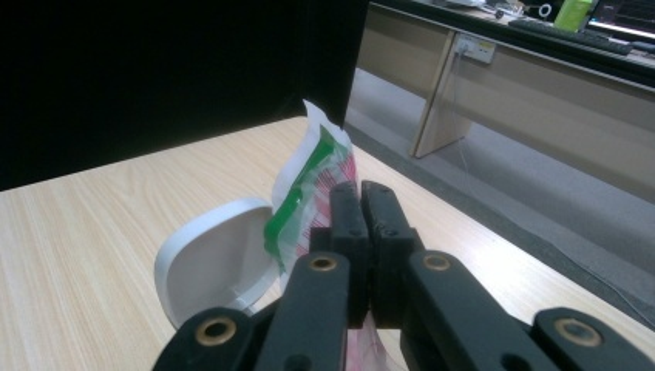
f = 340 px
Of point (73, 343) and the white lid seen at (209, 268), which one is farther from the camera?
point (73, 343)
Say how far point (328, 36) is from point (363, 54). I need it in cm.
72.5
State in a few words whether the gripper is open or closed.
Closed, or nearly so
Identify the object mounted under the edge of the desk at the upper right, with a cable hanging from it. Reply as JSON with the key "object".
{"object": "power outlet"}
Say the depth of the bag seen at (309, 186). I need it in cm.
13.4
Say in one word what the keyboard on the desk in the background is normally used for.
Typing
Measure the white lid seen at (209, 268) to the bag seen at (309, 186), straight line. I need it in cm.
8.4
